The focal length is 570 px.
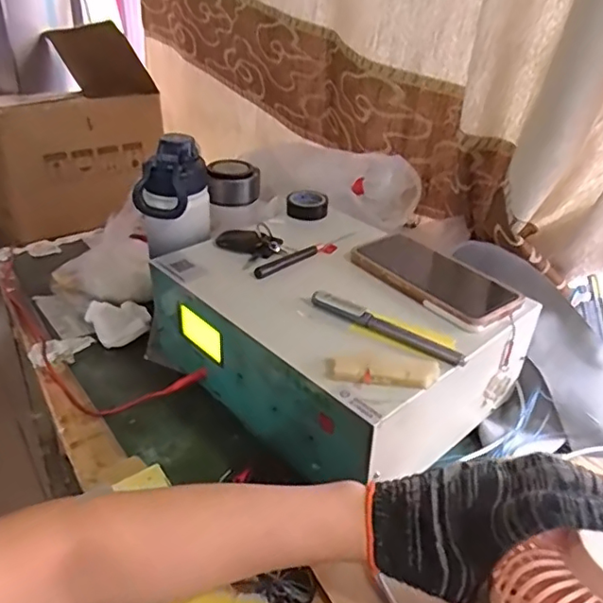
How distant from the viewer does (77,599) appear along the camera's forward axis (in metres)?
0.33

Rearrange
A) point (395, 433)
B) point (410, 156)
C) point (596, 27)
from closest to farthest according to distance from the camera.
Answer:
1. point (395, 433)
2. point (596, 27)
3. point (410, 156)

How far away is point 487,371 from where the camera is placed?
1.745 feet

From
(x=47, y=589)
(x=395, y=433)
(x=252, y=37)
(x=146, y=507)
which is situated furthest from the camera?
(x=252, y=37)

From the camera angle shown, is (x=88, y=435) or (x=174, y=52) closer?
(x=88, y=435)

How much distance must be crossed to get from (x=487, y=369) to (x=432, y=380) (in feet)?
0.34

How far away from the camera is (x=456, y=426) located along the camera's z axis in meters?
0.56

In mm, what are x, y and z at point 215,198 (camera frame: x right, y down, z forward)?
(-102, -123, 682)

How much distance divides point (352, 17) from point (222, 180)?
0.48m

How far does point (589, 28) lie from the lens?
0.57m

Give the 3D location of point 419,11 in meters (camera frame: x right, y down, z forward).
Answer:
(0.180, -0.443, 0.877)

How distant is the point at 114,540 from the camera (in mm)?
333

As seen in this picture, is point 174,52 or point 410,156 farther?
point 174,52

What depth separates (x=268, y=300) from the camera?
54.9cm

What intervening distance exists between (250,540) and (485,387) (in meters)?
0.29

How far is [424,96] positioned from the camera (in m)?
0.92

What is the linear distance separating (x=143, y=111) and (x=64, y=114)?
0.19 metres

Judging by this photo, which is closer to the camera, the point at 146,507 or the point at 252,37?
the point at 146,507

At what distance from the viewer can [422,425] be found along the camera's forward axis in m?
0.49

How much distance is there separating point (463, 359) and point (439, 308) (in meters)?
0.08

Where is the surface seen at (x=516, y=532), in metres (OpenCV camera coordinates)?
(0.126, 0.135, 0.335)

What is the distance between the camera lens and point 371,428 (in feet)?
1.38

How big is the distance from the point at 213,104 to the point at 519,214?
1050 mm
